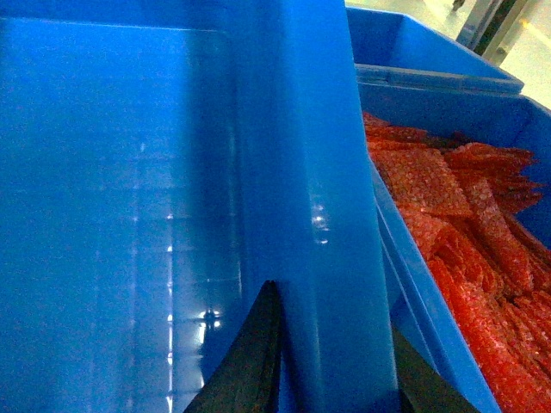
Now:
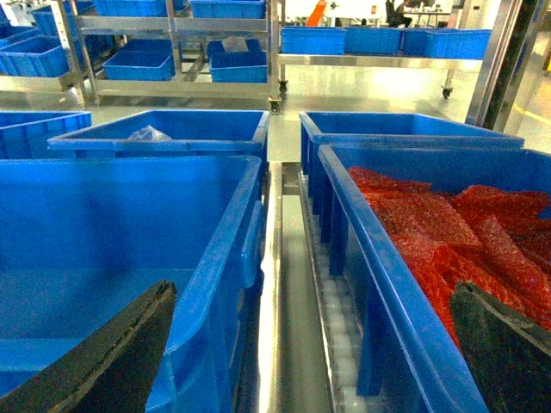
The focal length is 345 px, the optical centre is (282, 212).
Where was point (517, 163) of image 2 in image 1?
[512, 111]
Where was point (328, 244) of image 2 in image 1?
hidden
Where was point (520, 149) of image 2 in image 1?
[518, 96]
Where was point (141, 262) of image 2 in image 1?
hidden
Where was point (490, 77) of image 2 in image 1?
out of view
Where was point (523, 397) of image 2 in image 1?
on the gripper
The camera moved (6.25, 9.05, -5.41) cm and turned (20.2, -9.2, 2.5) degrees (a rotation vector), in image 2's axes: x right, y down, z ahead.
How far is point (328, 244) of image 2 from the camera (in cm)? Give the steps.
In image 1: hidden, so can't triangulate
Depth by eye ≈ 58.1 cm
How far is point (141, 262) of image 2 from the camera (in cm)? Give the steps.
In image 1: hidden, so can't triangulate
Depth by eye ≈ 47.5 cm
